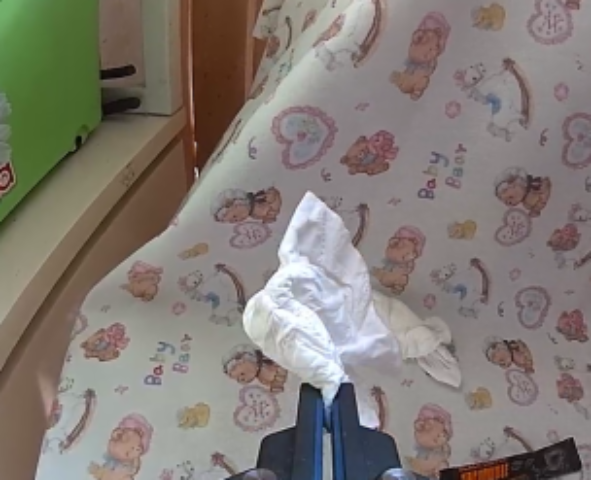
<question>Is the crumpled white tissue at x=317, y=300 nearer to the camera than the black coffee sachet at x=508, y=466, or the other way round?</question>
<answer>crumpled white tissue</answer>
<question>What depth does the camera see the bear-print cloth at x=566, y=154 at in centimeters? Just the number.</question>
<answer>21.3</answer>
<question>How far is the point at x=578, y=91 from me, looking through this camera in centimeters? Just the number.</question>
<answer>19.0</answer>
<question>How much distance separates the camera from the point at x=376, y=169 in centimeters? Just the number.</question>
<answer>24.1</answer>
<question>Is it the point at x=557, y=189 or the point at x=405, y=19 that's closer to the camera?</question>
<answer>point at x=405, y=19</answer>
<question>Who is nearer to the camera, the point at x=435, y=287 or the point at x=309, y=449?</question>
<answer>point at x=309, y=449</answer>
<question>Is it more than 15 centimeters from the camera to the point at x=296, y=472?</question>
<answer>no</answer>
